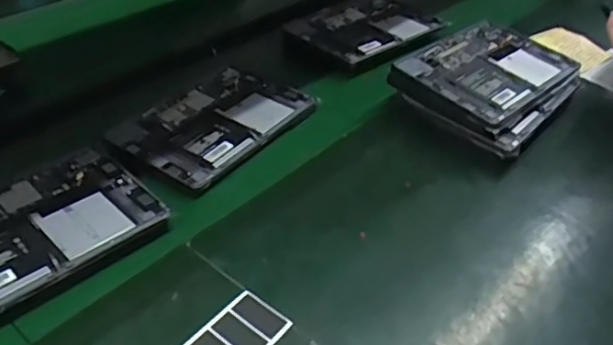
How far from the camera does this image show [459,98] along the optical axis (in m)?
0.753

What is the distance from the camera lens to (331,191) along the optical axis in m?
0.668

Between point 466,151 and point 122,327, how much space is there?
0.467 metres

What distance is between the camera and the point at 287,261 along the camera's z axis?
58.3 cm

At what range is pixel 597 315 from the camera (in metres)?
0.582

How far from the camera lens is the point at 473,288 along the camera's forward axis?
588mm

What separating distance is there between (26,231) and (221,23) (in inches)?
33.56

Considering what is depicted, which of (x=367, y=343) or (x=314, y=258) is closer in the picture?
(x=367, y=343)

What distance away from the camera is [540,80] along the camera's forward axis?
0.802 metres

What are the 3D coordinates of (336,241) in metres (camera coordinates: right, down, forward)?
(0.031, 0.073, 0.610)

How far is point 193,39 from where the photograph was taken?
50.09 inches

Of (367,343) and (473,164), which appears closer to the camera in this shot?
(367,343)

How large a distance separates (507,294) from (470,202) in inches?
5.25

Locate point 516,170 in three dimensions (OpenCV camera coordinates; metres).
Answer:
(0.268, -0.003, 0.755)

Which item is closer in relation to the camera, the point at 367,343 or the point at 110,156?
the point at 367,343

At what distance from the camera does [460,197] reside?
698 millimetres

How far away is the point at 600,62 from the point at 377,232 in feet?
1.808

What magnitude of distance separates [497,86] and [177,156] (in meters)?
0.430

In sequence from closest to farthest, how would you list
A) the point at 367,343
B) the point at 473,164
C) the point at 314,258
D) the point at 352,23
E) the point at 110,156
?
the point at 367,343 → the point at 314,258 → the point at 110,156 → the point at 473,164 → the point at 352,23

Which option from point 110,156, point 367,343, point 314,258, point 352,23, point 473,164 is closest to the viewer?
point 367,343

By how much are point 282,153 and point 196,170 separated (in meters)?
0.120

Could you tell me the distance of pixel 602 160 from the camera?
30.12 inches

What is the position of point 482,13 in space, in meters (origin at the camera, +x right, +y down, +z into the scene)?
(0.430, -0.390, 1.449)
